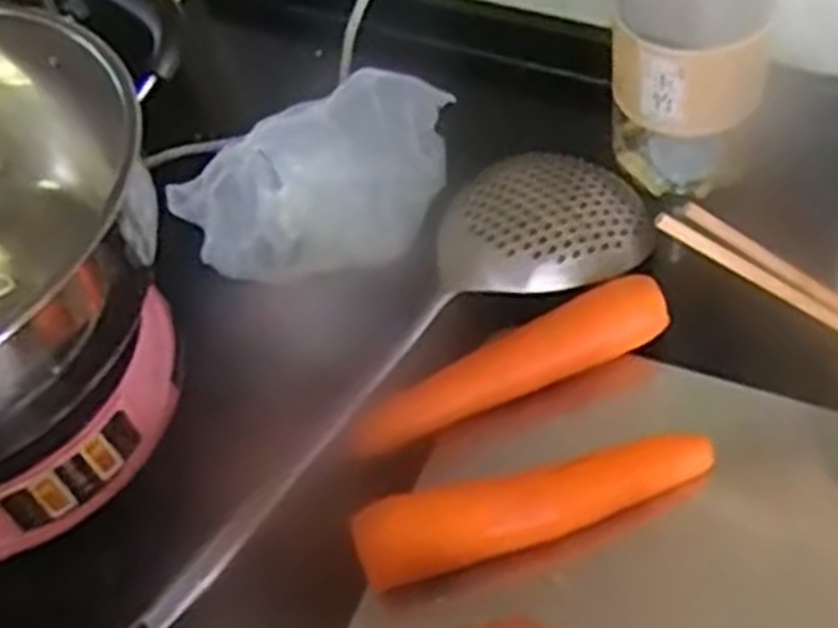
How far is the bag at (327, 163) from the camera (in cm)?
67.0
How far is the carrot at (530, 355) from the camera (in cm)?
59.4
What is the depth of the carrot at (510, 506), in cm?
53.3
